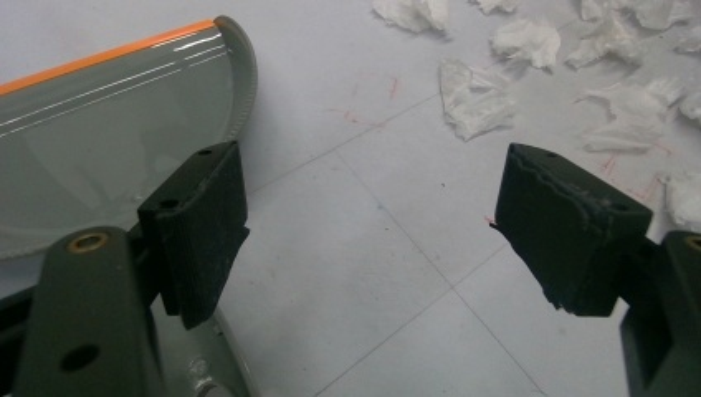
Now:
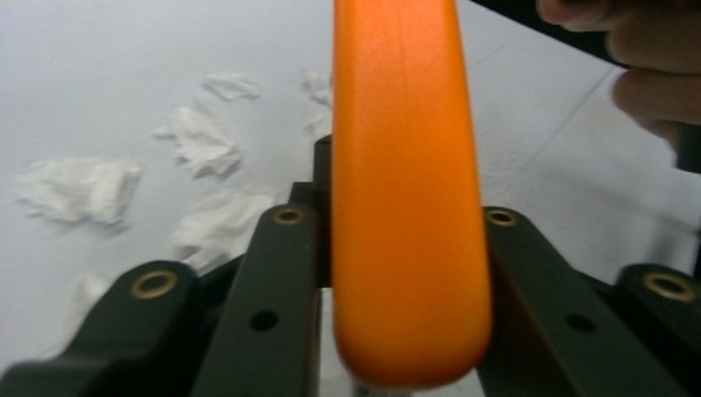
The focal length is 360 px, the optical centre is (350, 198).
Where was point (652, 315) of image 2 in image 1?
on the gripper
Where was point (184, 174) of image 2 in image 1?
[479, 11]
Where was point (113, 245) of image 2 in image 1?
[447, 48]
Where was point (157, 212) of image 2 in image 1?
[469, 32]
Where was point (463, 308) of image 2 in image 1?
out of view
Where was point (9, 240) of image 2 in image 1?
[381, 38]
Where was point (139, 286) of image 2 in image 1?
on the gripper
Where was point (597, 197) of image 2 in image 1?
out of view
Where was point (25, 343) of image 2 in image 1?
[418, 91]
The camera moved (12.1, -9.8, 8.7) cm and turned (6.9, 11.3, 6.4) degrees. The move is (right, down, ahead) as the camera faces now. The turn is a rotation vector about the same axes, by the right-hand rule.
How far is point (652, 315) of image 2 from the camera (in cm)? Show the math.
In image 1: it moves with the camera, so can't triangulate
Depth by eye ≈ 5.7 cm
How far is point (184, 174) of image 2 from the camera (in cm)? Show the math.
In image 1: (479, 11)
Lens distortion: small
Without the rotation = (479, 11) rotated by (-6.9, -11.3, -6.4) degrees = (382, 62)
Parallax in x = 382 - 184 = 198 px
Pixels from centre = 382 - 350 = 32 px
Depth = (focal length · move right - pixels from centre · move ahead) / parallax = (360 · 12.1 - 32 · 8.7) / 198 = (4356 - 278.4) / 198 = 4077.6 / 198 = 20.6 cm
